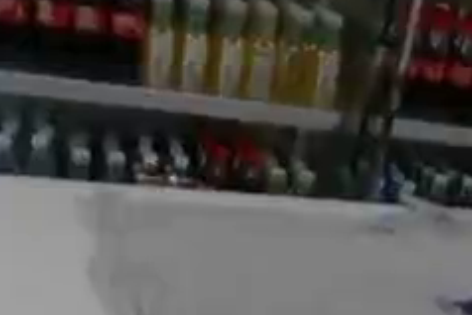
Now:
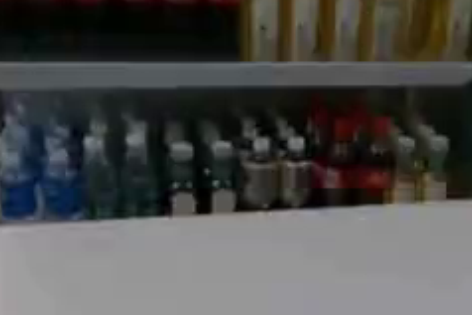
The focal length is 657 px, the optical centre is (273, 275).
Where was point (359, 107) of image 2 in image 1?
[243, 140]
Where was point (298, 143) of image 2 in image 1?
[183, 162]
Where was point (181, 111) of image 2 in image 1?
[90, 125]
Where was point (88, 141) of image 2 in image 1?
out of view
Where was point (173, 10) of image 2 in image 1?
[83, 37]
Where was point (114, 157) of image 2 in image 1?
[19, 154]
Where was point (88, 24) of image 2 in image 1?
[8, 39]
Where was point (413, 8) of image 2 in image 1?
[289, 62]
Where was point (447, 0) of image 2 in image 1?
[317, 59]
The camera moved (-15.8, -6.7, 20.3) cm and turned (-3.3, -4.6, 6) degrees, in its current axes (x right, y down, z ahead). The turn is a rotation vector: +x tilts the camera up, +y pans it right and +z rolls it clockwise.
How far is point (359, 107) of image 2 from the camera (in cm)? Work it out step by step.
Match in image 1: (243, 140)
Lens distortion: small
Without the rotation = (243, 140) rotated by (3.3, 4.6, -6) degrees = (280, 101)
Parallax in x = 280 - 359 = -79 px
Pixels from centre = 280 - 273 = 7 px
Depth = (focal length * move right - pixels from centre * move ahead) / parallax = (657 * (-15.8) - 7 * 20.3) / (-79) = (-10380.6 - 142.1) / (-79) = -10522.7 / (-79) = 133.2 cm
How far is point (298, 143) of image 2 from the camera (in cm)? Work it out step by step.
Match in image 1: (183, 162)
Lens distortion: small
Without the rotation = (183, 162) rotated by (3.3, 4.6, -6) degrees = (222, 131)
Parallax in x = 222 - 298 = -76 px
Pixels from centre = 222 - 273 = -51 px
Depth = (focal length * move right - pixels from centre * move ahead) / parallax = (657 * (-15.8) - (-51) * 20.3) / (-76) = (-10380.6 - (-1035.3)) / (-76) = -9345.3 / (-76) = 123.0 cm
